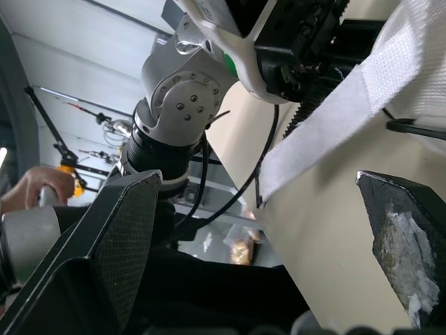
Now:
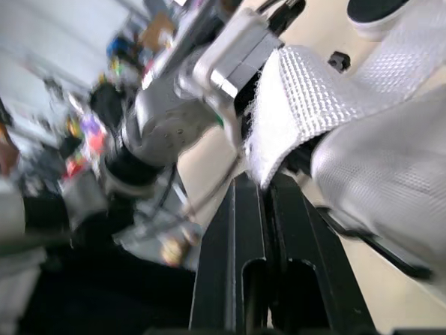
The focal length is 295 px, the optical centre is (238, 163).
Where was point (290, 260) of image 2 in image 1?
on the gripper
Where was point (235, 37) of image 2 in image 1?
out of view
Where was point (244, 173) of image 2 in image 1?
on the gripper
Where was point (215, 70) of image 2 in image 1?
out of view
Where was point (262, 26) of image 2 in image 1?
out of view
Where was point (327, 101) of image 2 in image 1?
moved
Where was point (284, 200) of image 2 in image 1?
on the gripper
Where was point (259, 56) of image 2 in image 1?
out of view
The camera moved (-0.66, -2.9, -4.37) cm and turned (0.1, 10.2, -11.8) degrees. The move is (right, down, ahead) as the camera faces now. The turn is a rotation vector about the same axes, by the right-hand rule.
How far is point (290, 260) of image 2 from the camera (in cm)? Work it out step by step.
Same point in image 1: it moves with the camera, so can't triangulate
Depth by eye ≈ 6.0 cm
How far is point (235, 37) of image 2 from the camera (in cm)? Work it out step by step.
Same point in image 1: out of view, so can't triangulate
Depth by eye ≈ 15.9 cm
